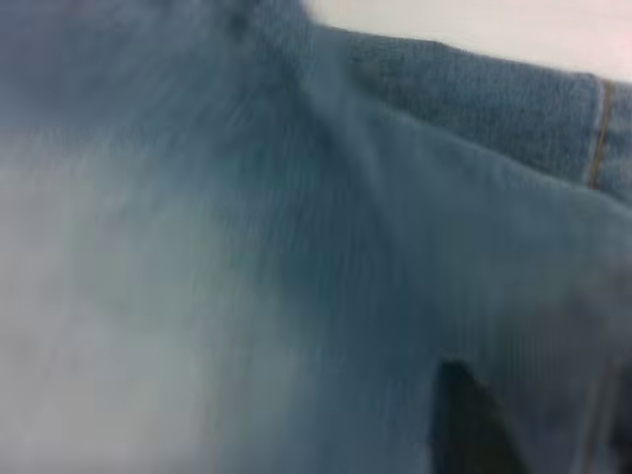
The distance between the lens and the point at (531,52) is 10.9 in.
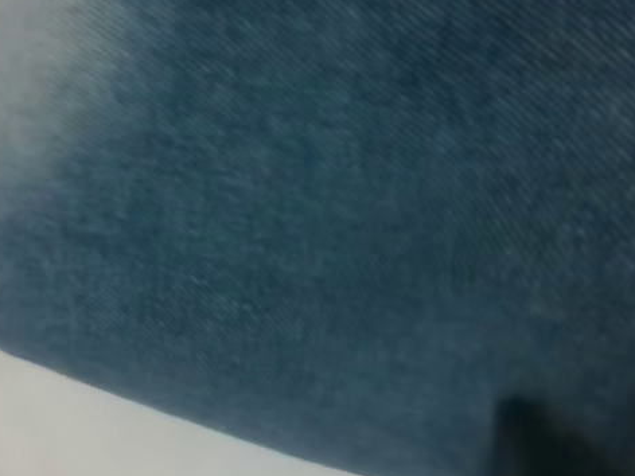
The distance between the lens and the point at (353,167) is 5.5 in.
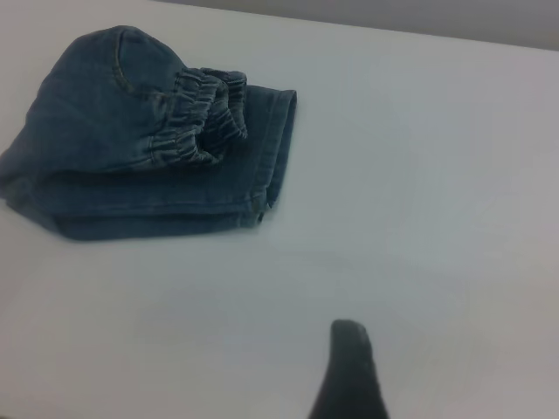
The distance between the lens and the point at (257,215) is 20.8 in.
